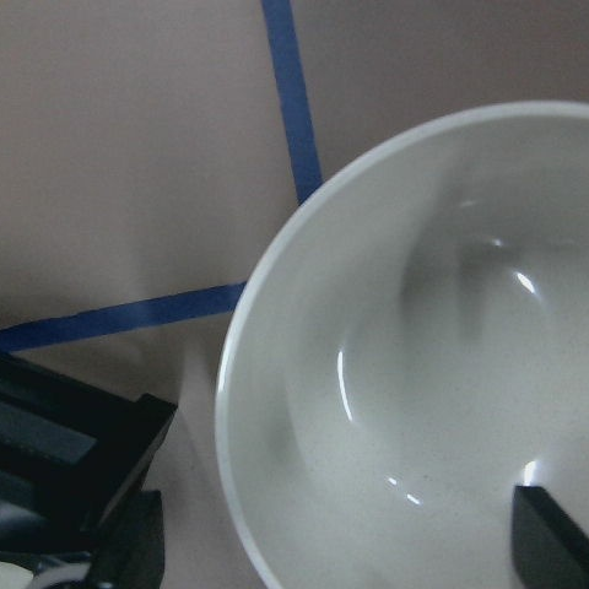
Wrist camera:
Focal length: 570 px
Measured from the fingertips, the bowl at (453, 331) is 7.9 centimetres away.
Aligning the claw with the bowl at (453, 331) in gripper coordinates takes 4.7 centimetres to the right and 3.9 centimetres up.
